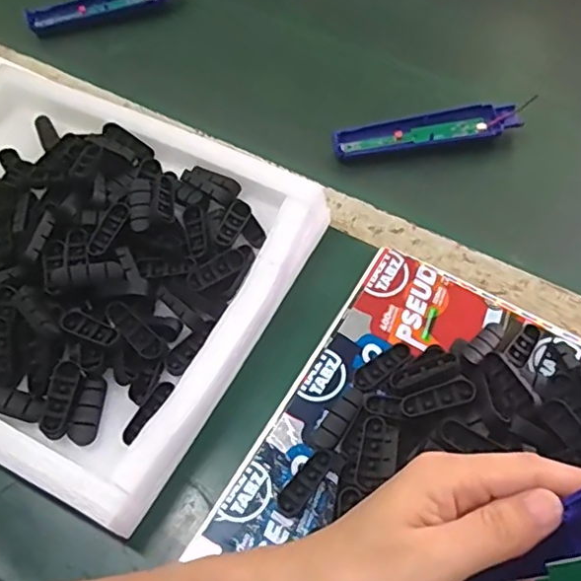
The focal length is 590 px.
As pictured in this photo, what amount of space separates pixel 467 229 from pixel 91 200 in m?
0.32

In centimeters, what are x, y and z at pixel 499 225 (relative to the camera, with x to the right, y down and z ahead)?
(19.0, -5.9, 52.8)

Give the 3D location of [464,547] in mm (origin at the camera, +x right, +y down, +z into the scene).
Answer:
(69, 102, 229)

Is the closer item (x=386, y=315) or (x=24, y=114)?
(x=386, y=315)

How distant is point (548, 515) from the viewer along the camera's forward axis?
23.6 cm

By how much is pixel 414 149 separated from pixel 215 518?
36.3 cm

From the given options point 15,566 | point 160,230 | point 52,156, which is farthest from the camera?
point 52,156

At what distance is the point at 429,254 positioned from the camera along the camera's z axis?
0.48m

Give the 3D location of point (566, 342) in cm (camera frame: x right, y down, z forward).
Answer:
(20.2, 3.8, 42.2)

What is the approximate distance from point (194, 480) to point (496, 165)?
38.3 centimetres

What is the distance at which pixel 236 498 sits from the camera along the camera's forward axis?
38.5 centimetres

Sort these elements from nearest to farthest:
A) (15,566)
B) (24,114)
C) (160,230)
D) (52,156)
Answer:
(15,566)
(160,230)
(52,156)
(24,114)

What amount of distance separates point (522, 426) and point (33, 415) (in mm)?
322

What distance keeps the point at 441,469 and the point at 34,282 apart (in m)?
0.33

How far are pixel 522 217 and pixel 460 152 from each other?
8.4 centimetres

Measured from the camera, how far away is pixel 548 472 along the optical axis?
0.25 metres

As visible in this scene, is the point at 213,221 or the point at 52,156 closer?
the point at 213,221

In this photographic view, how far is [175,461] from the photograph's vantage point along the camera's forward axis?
397 millimetres

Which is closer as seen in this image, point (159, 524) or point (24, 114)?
point (159, 524)

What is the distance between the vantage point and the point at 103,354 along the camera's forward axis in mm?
415

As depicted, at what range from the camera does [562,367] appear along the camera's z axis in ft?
1.32

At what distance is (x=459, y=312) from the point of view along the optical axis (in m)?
0.44

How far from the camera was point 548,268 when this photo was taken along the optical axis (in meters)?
0.50
